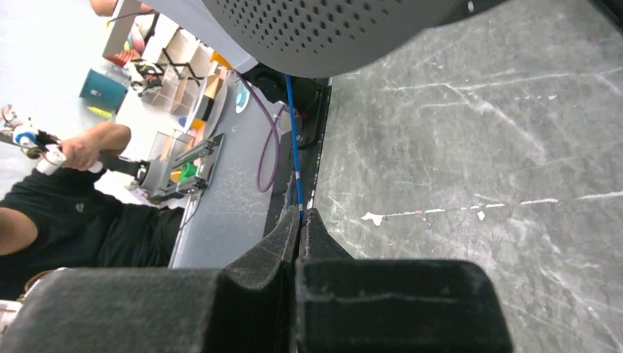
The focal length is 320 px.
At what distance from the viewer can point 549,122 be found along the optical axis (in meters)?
0.292

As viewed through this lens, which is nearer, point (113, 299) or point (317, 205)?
point (113, 299)

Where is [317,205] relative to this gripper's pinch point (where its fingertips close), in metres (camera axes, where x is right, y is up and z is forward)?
(0.007, -0.029, 0.349)

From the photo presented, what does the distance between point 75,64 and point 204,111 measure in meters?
2.336

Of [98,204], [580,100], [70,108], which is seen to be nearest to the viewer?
[580,100]

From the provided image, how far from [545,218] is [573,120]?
90mm

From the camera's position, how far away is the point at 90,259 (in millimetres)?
1012

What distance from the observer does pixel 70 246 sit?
3.266 ft

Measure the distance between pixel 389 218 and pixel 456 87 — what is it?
0.581 feet

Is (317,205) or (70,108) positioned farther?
(70,108)

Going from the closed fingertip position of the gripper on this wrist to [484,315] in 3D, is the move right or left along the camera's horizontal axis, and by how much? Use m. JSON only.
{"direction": "right", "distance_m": 0.022}

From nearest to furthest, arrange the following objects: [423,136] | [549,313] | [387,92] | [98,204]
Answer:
[549,313] < [423,136] < [387,92] < [98,204]

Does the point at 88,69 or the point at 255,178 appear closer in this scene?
the point at 255,178

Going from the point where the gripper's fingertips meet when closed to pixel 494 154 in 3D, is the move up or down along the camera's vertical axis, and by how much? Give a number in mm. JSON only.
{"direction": "up", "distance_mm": 39}

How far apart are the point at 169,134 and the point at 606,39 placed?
2.685 metres

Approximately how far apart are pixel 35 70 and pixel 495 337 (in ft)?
10.837

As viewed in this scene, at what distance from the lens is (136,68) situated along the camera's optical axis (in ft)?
8.173

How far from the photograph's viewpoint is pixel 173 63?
8.845ft

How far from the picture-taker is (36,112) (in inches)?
92.28

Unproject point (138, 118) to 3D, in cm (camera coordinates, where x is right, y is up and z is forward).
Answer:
(-144.3, 45.9, 255.6)

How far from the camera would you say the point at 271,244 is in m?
0.097

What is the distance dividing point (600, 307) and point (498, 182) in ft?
0.403

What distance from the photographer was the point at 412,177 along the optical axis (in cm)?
38.4

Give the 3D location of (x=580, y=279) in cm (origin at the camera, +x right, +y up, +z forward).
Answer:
(19.9, -7.9, 23.8)

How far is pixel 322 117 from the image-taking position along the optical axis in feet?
1.864

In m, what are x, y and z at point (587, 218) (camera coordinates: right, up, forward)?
(0.212, -0.034, 0.248)

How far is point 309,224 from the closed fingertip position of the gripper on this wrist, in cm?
3.4
